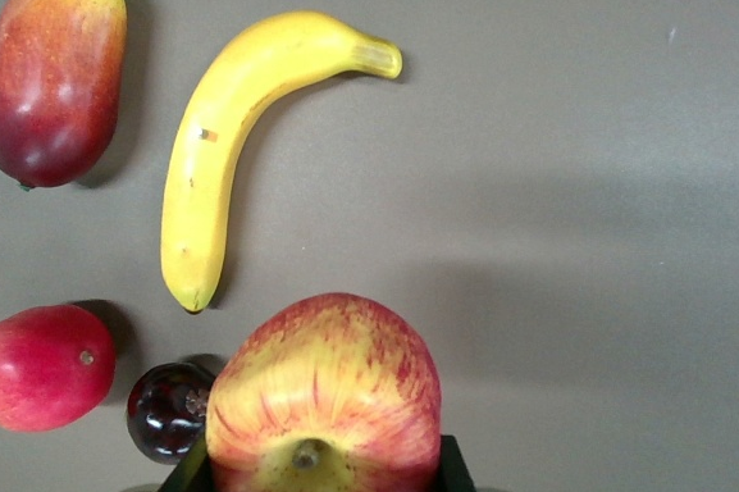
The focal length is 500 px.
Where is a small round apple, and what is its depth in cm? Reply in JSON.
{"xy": [39, 368], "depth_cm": 27.3}
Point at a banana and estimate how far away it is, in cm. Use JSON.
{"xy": [290, 51], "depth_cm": 25.5}
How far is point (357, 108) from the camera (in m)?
0.288
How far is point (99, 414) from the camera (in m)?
0.350
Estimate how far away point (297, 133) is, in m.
0.295
